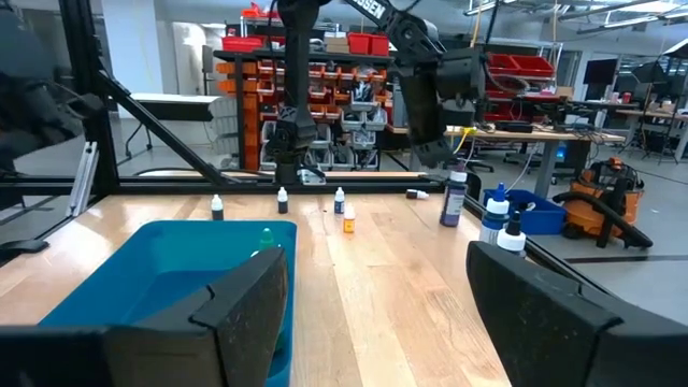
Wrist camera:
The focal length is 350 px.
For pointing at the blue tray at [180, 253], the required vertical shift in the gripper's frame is down.
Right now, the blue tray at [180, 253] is 39.9 cm from the gripper tips.
